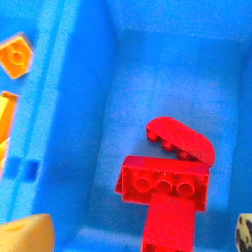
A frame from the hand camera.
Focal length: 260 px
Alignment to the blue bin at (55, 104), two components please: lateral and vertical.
5 centimetres to the left, then 2 centimetres up.

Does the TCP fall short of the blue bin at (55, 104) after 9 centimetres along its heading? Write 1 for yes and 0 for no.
0

